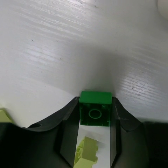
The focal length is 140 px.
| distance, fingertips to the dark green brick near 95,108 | 0.012 meters. |
